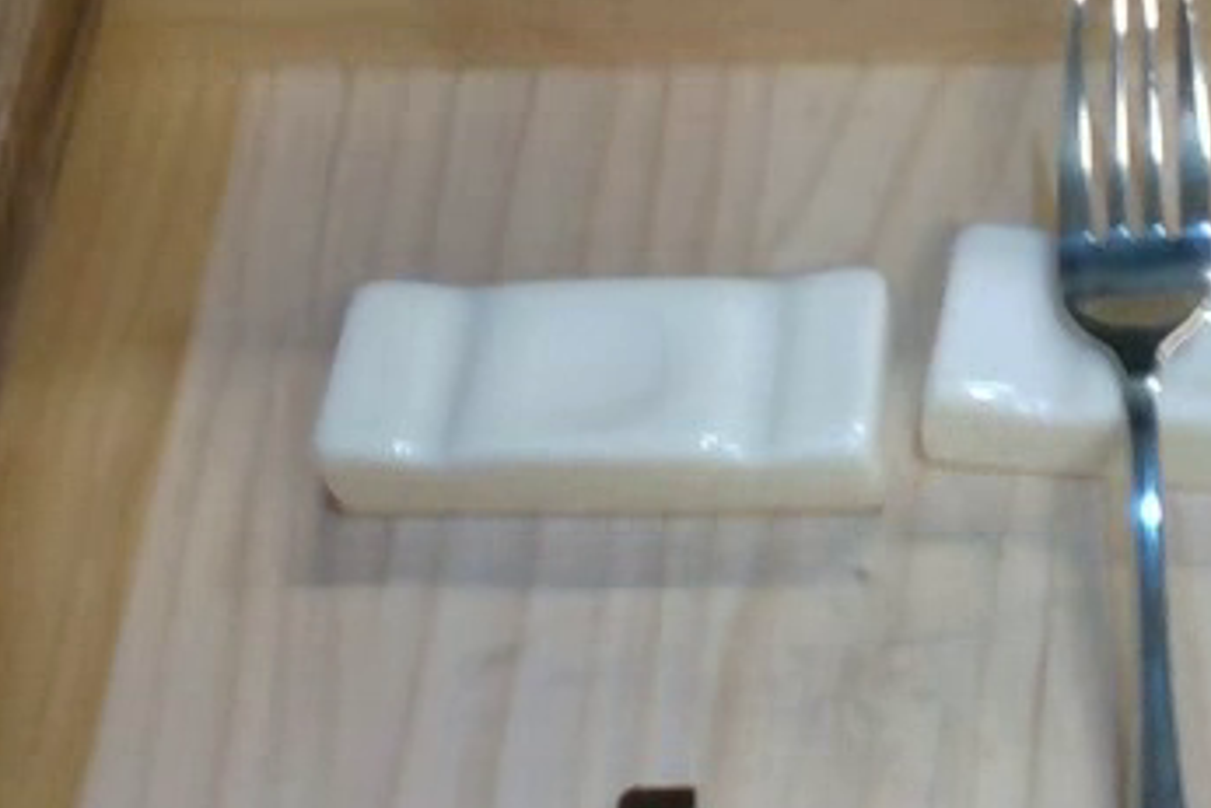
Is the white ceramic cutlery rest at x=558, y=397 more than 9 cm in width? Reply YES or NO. NO
